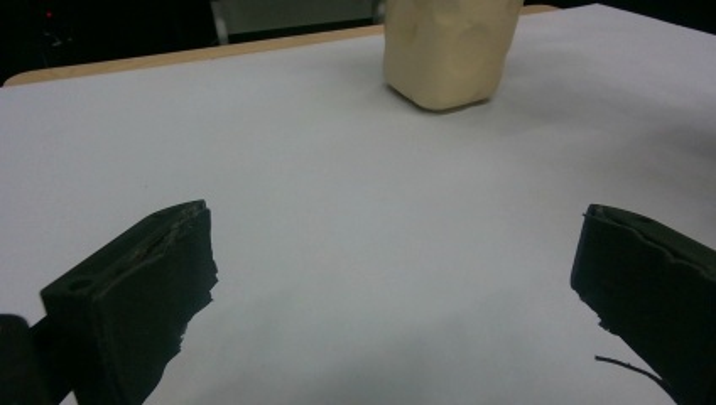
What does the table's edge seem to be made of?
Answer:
It seems to be made of light wood.
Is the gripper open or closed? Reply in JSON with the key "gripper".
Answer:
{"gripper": "open"}
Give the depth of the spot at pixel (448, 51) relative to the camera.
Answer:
approx. 0.259 metres
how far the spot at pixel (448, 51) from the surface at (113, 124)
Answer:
approx. 0.257 metres
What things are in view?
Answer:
A white-topped table, a beige object with rounded corners, and two dark gripper fingers are in view.
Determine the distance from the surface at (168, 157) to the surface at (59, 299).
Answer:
approx. 0.214 metres
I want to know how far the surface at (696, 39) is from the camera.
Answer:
approx. 0.456 metres
